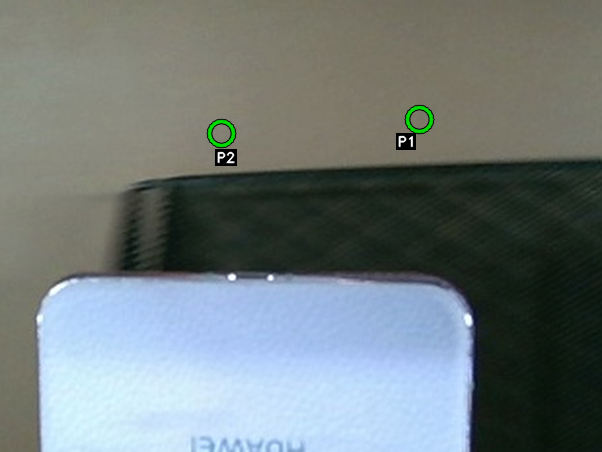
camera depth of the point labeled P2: 0.368 m
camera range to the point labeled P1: 0.368 m
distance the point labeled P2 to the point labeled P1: 0.095 m
